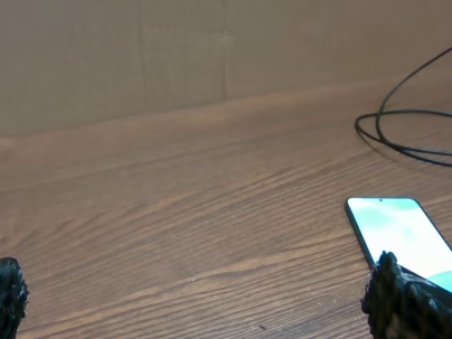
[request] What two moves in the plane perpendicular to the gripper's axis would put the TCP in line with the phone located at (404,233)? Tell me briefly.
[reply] The gripper should go 191 millimeters right and 149 millimeters down.
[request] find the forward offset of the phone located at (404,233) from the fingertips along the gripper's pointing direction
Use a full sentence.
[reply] For the fingertips to be even with the phone located at (404,233), the arm must advance 204 millimeters.
